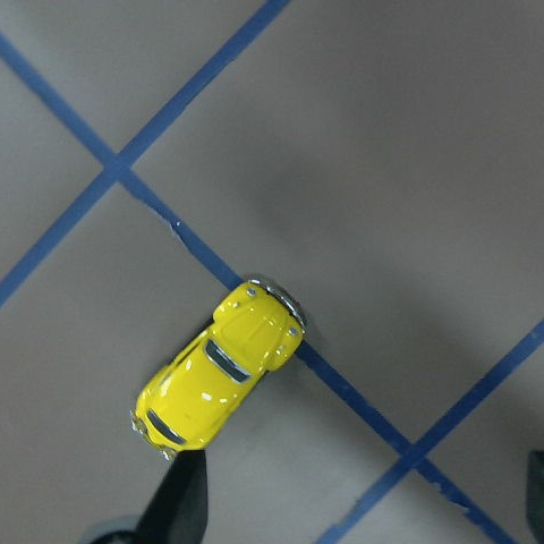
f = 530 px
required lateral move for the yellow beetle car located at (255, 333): left
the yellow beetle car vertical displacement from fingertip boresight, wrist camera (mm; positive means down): -12
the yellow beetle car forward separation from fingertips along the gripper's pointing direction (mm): 123
